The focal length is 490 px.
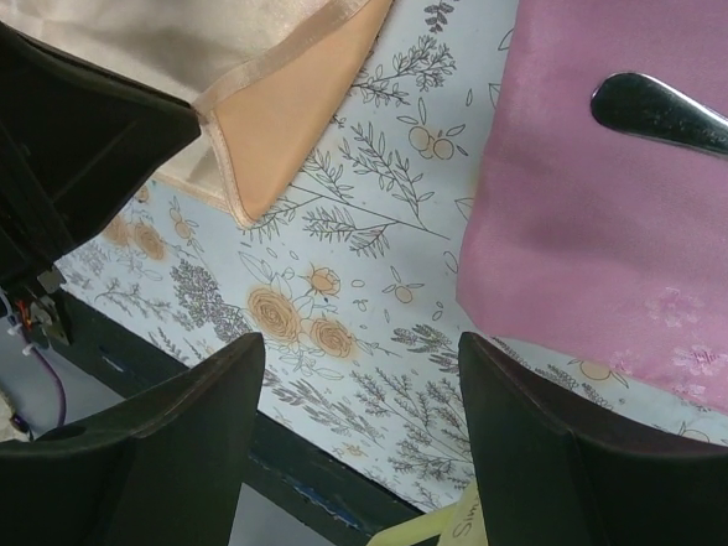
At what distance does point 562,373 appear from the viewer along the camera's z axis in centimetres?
21.1

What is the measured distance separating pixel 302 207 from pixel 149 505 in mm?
182

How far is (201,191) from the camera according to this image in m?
0.27

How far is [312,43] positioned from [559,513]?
18.1cm

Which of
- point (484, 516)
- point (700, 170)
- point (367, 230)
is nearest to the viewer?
point (484, 516)

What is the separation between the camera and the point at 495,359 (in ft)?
0.38

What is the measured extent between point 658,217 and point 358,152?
0.377ft

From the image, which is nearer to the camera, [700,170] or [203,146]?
[700,170]

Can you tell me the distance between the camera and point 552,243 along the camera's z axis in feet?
0.57

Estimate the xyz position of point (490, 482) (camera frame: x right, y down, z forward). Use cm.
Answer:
(2.9, 4.8, 11.0)

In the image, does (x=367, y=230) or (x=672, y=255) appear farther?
(x=367, y=230)

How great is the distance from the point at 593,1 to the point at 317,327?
203 mm

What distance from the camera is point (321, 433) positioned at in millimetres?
340

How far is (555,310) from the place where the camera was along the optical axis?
182mm

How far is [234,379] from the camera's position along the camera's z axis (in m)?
0.12

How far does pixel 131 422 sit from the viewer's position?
0.258 ft

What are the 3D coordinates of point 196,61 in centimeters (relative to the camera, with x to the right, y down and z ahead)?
(-7.8, -9.9, 22.7)

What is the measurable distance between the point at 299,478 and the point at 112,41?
33.1cm

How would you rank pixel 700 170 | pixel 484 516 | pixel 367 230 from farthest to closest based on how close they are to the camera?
pixel 367 230 > pixel 700 170 > pixel 484 516

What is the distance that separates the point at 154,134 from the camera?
188 mm

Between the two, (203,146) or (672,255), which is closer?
(672,255)

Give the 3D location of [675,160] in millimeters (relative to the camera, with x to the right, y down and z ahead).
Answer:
(95, -34, 147)

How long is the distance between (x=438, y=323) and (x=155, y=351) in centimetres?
27.9
